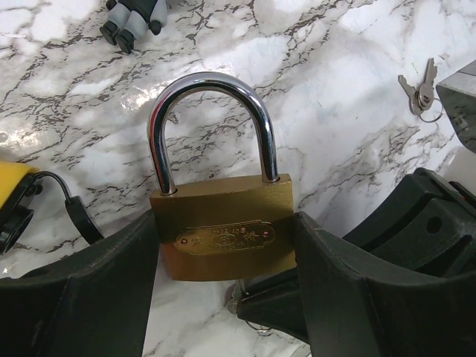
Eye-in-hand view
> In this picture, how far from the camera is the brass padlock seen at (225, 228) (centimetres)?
About 13.7 cm.
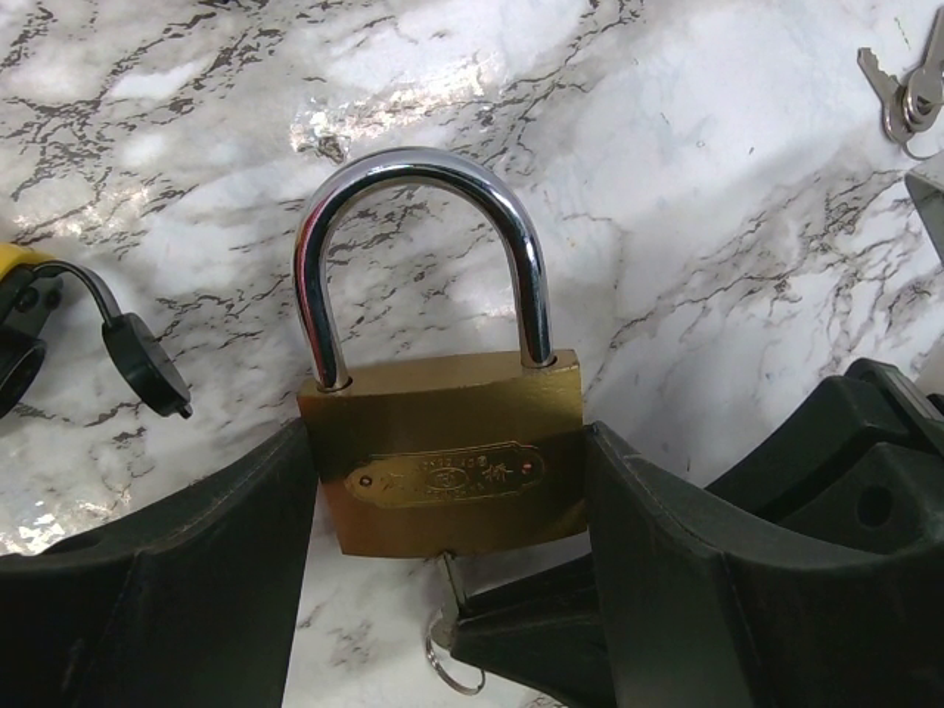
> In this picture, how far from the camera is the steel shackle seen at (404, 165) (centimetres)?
About 11.2 cm.
